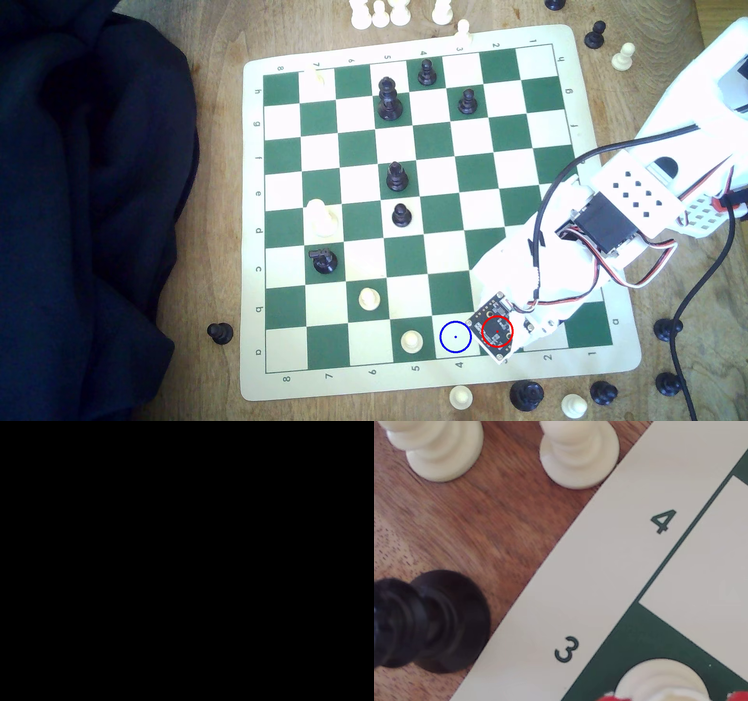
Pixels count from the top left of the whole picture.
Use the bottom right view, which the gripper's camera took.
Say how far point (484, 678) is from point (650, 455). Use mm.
about 65 millimetres
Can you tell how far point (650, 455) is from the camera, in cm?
about 13.3 centimetres
